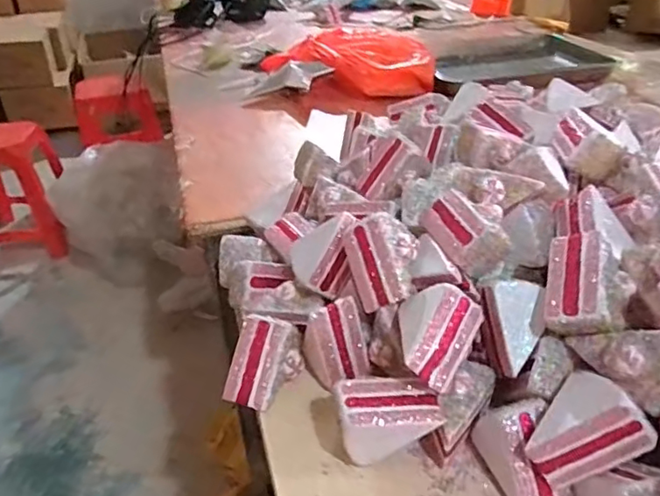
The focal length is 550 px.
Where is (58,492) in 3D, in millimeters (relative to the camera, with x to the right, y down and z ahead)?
(-601, 541, 1218)

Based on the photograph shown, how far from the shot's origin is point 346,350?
0.537 m

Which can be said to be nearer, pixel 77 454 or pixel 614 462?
pixel 614 462

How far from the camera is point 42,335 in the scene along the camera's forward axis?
63.20 inches

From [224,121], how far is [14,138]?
128.0 cm

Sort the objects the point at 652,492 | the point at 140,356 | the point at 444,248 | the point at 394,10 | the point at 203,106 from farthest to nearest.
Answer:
the point at 394,10 > the point at 140,356 > the point at 203,106 > the point at 444,248 > the point at 652,492

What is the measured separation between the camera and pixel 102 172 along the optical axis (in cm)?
184.4

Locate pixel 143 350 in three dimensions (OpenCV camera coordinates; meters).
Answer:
(-0.518, 0.286, 1.532)

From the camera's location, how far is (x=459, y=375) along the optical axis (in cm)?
47.7

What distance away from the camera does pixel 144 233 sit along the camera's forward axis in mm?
1875

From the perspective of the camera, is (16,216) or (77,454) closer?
(77,454)

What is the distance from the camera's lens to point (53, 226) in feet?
6.679

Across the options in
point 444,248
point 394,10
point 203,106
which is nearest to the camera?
point 444,248

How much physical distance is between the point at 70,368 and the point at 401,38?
1220mm

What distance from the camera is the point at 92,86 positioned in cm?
242.5

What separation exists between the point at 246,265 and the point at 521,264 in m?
0.289

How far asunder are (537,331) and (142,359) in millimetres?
1264

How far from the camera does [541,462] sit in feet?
1.400

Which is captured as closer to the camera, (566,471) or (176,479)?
(566,471)

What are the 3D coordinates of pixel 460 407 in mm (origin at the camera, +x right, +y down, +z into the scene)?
(111, 135, 467)

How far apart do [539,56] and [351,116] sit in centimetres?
80.9

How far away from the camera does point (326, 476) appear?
0.472 m

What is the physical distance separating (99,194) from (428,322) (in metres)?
1.641
